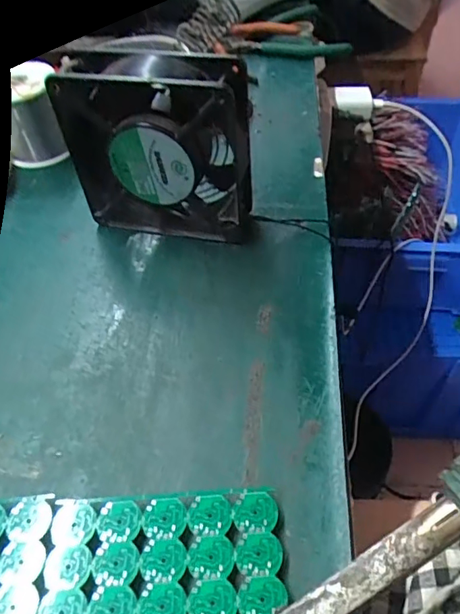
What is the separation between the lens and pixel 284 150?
0.443 meters

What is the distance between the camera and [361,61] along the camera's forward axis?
44.89 inches

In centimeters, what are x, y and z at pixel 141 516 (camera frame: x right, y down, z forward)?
(-4.2, 10.1, 23.6)

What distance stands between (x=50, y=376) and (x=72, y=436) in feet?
0.143

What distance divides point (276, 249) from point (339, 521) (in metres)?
0.194

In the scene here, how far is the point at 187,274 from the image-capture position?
0.352 metres

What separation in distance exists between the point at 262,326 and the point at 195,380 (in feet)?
0.190

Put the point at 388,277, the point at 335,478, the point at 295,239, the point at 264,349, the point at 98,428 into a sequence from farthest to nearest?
the point at 388,277, the point at 295,239, the point at 264,349, the point at 98,428, the point at 335,478

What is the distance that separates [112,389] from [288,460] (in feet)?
0.363

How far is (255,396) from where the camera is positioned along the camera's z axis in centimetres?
28.5

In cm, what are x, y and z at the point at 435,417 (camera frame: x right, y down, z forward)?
(44.9, 24.3, 107.5)

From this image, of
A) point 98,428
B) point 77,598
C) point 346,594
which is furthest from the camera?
point 98,428

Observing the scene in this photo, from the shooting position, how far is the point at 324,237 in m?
0.363

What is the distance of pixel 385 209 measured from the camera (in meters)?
0.879

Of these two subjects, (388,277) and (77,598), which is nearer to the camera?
(77,598)

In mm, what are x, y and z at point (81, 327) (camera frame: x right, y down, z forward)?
(-97, 13, 321)

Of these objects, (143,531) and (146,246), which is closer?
(143,531)

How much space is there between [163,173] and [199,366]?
133mm

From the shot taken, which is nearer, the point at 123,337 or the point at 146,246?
the point at 123,337

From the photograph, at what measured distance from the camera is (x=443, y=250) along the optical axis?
2.686 ft

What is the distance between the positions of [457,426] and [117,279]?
0.996 meters

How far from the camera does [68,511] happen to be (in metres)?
0.239

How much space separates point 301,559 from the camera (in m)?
0.229
